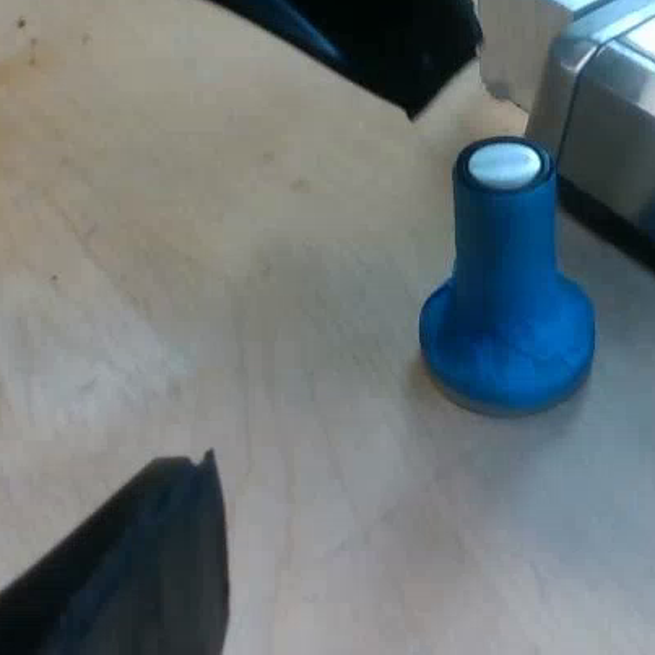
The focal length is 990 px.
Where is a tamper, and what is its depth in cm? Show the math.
Pixel: (504, 290)
Opposite edges: (507, 137), (507, 410)
Apparent size = 410 − 137 = 273 px
Physical size ≈ 7.4 cm
Depth = focal length × physical size ÷ apparent size = 990 × 7.4 ÷ 273 = 26.8 cm
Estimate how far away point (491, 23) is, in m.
0.36
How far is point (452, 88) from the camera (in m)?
0.39
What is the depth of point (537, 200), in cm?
24.0
